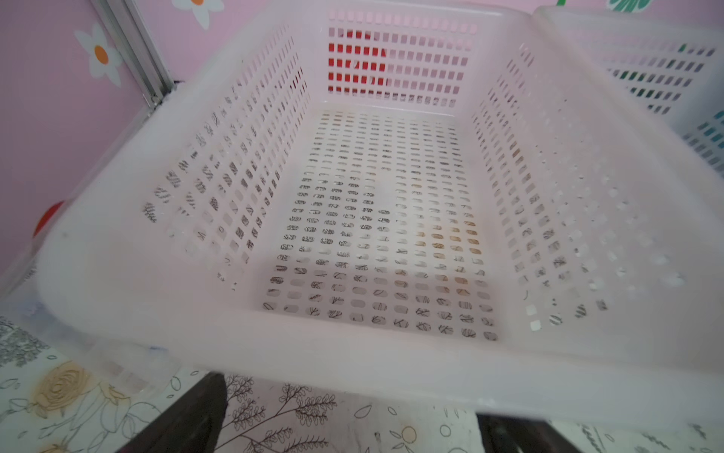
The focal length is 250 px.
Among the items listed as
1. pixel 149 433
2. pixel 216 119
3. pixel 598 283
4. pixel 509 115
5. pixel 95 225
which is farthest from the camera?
pixel 509 115

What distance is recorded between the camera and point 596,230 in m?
0.141

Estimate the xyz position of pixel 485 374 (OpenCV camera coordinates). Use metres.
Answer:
(0.037, 0.035, 0.070)

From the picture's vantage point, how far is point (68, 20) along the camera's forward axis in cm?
27.9

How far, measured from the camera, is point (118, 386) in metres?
0.157

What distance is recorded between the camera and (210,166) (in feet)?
0.522

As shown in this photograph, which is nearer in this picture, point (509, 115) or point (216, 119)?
point (216, 119)

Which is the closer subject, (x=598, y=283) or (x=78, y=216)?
(x=78, y=216)

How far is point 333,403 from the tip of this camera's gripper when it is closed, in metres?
0.079

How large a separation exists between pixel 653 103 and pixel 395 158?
31.6 centimetres

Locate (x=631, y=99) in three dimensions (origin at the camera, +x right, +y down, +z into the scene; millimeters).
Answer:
(169, -78, 153)

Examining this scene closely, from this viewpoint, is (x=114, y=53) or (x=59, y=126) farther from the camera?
(x=114, y=53)

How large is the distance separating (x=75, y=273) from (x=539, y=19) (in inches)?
14.44

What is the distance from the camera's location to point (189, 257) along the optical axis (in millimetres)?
140

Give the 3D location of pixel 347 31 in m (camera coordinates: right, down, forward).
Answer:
(-0.005, -0.227, 0.298)

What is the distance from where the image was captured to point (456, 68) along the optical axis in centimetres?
30.8

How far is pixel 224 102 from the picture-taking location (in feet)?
0.564

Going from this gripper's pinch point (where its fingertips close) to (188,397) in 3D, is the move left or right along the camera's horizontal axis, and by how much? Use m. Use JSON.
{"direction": "left", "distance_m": 0.050}

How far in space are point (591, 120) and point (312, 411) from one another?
244mm

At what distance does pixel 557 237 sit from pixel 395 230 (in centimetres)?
11.3

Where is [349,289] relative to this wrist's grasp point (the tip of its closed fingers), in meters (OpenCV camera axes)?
(-0.001, -0.014, 0.100)

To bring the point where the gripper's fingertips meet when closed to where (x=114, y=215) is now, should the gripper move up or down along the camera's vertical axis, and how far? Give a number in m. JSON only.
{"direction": "up", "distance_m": 0.060}

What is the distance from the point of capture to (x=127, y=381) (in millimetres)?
158

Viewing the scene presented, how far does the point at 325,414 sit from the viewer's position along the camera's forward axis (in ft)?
0.509

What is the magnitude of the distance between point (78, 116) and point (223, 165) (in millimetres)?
272

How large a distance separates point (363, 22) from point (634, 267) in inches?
12.67

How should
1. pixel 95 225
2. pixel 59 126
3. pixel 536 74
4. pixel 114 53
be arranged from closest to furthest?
pixel 95 225, pixel 536 74, pixel 59 126, pixel 114 53
